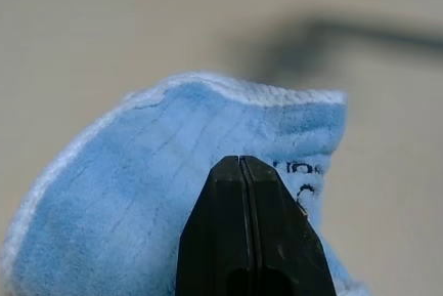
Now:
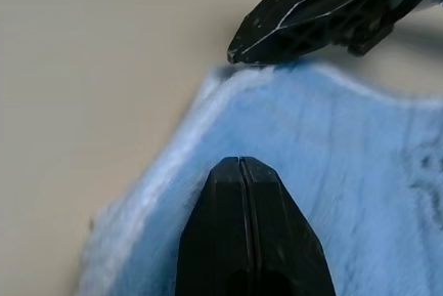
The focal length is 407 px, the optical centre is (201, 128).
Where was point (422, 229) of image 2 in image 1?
hidden
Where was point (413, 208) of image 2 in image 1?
hidden
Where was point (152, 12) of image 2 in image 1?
[92, 43]
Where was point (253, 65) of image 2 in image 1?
moved
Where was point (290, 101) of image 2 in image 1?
[177, 106]
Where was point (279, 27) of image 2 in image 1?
moved
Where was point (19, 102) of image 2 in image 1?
out of view
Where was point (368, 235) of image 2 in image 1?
hidden
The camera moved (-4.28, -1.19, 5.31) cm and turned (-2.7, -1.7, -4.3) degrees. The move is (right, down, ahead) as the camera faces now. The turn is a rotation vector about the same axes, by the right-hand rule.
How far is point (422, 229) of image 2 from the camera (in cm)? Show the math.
Match in image 1: hidden, so can't triangulate
Estimated depth ≈ 13.8 cm
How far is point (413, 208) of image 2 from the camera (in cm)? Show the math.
Match in image 1: hidden, so can't triangulate
Estimated depth ≈ 14.4 cm
